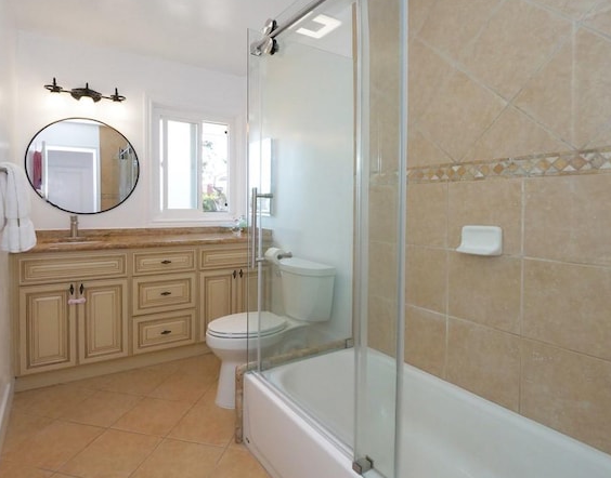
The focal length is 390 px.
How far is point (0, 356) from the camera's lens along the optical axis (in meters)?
1.85

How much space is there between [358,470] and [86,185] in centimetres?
270

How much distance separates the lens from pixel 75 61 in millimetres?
2828

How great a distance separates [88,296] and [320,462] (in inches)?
73.2

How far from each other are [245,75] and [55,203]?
5.89 ft

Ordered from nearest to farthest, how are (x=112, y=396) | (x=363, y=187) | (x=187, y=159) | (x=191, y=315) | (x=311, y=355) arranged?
(x=363, y=187) < (x=311, y=355) < (x=112, y=396) < (x=191, y=315) < (x=187, y=159)

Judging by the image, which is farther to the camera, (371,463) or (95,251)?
(95,251)

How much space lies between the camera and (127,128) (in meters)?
3.03

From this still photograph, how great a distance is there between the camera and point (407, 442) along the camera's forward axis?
1545 mm

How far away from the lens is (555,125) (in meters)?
1.28

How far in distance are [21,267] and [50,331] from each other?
41 centimetres

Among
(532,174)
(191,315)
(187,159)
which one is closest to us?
(532,174)

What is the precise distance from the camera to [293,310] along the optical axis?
2.03 m

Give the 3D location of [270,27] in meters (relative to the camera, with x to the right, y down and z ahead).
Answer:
(-0.16, -0.98, 1.83)

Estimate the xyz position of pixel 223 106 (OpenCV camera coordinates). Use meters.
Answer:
(-0.70, -1.14, 3.42)

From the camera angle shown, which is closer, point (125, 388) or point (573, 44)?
point (573, 44)

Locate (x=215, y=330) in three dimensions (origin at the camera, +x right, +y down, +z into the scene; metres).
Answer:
(-0.49, 0.49, 2.14)

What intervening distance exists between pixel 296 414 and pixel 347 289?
0.60 meters

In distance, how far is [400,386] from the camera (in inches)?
41.0

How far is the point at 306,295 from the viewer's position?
2042 millimetres

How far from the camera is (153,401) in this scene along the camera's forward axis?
225 centimetres

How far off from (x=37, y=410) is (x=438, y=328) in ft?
6.99

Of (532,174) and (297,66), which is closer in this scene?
(532,174)
